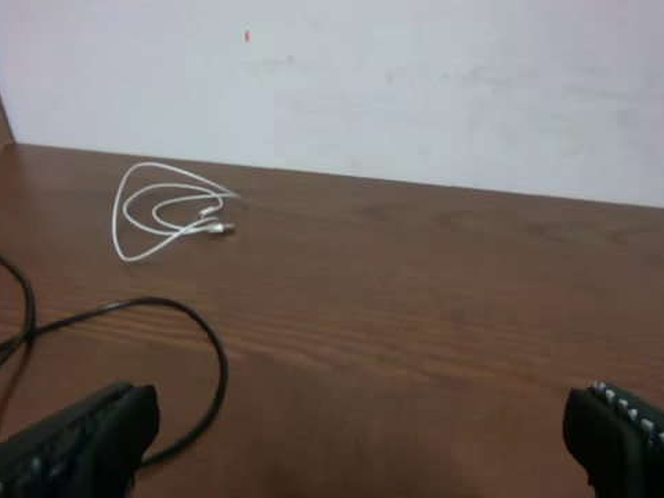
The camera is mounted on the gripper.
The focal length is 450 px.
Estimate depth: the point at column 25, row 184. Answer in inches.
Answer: 22.2
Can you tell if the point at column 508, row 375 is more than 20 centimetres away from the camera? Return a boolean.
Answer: true
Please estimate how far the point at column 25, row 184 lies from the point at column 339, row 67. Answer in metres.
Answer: 0.404
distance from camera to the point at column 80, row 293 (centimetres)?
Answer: 38.9
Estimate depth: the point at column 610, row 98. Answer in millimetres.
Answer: 518
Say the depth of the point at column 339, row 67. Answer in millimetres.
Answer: 558
